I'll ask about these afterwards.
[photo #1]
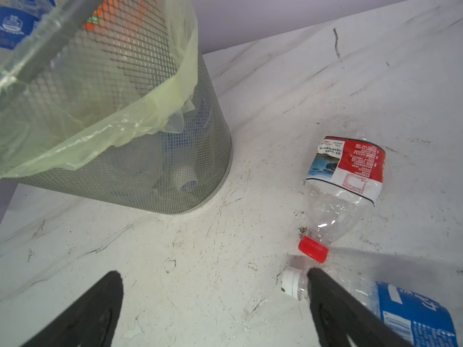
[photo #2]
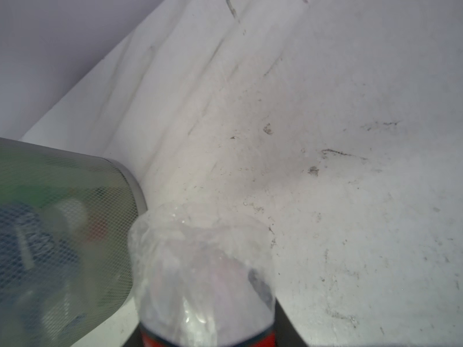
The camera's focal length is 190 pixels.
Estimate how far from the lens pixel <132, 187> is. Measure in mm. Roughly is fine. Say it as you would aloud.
Two hundred forty-eight millimetres

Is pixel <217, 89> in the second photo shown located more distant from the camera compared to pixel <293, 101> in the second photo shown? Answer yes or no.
Yes

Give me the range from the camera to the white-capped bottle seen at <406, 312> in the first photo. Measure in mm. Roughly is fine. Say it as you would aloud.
One hundred ninety-one millimetres

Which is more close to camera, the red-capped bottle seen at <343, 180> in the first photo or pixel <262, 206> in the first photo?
The red-capped bottle seen at <343, 180> in the first photo

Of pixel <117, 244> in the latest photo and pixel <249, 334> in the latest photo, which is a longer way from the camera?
Pixel <117, 244> in the latest photo

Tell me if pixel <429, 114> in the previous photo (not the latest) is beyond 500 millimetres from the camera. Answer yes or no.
No

